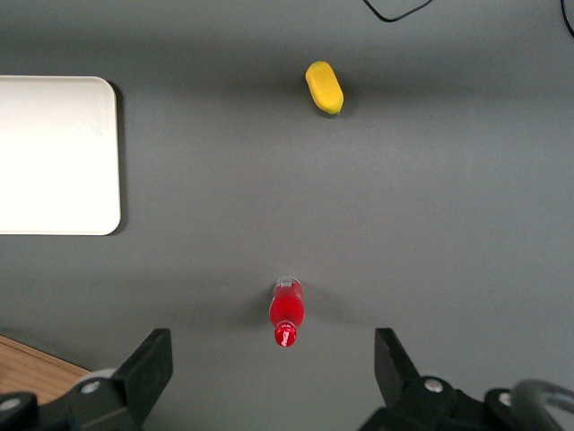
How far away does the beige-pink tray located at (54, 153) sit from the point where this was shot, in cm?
59.0
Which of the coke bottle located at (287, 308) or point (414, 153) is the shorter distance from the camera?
coke bottle located at (287, 308)
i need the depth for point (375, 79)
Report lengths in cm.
58.1
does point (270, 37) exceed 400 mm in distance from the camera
yes
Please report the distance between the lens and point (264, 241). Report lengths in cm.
60.9
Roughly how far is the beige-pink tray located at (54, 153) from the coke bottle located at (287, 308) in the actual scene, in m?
0.479
